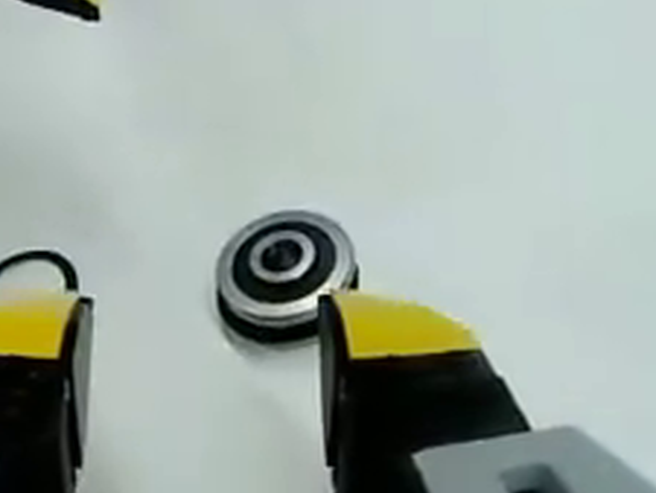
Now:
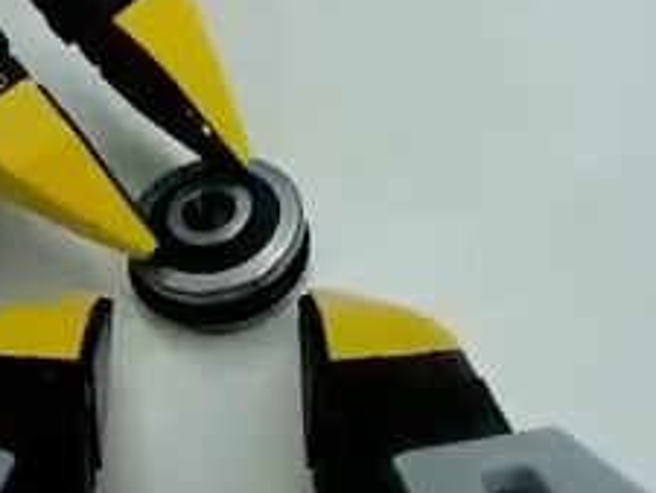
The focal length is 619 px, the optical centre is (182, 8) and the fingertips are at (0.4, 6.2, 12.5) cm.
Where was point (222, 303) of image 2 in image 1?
[289, 324]
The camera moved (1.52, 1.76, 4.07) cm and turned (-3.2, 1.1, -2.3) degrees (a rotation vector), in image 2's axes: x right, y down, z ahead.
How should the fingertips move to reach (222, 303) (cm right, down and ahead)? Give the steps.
Match in image 1: (289, 324)
Lens distortion: too large to triangulate
Depth by eye ≈ 12.2 cm
Right of the camera ≈ 0.9 cm
Down from the camera ≈ 6.3 cm
Offset = (right, down, depth) − fingertips = (0.9, 6.3, 12.2) − (0.4, 6.2, 12.5) = (0.5, 0.1, -0.3) cm
Would the fingertips close on that exact spot? yes
